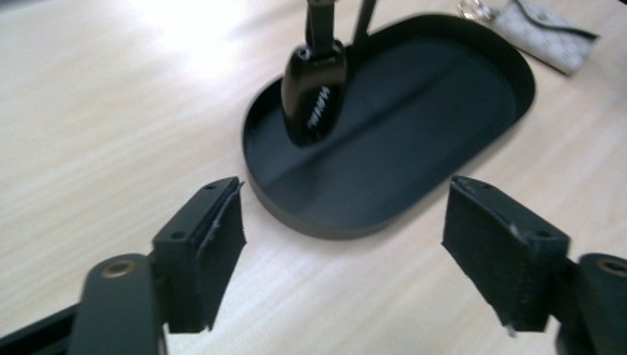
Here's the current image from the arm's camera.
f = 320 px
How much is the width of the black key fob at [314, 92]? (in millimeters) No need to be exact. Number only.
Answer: 38
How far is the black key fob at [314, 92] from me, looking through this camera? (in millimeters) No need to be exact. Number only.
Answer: 189
